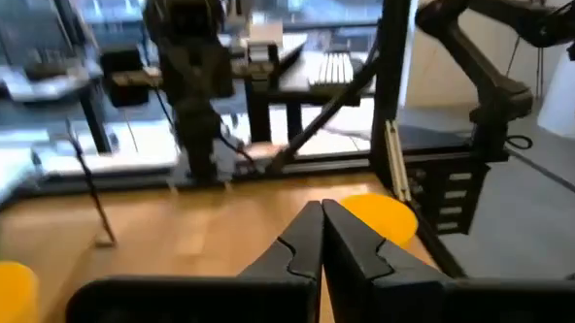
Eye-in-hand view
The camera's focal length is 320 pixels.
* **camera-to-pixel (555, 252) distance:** 161.3 cm
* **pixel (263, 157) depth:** 67.2 cm
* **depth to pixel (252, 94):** 96.5 cm
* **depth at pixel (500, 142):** 62.7 cm
